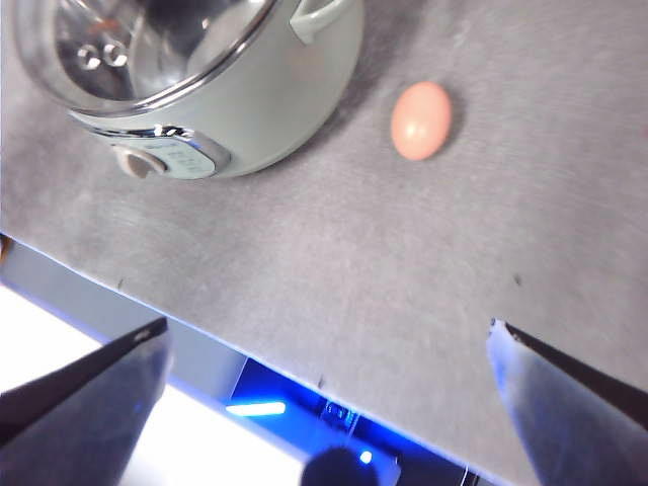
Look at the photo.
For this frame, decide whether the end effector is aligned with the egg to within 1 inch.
no
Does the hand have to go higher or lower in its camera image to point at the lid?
up
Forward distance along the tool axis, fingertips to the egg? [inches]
approx. 9.0 inches
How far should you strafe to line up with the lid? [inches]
7.7 inches left
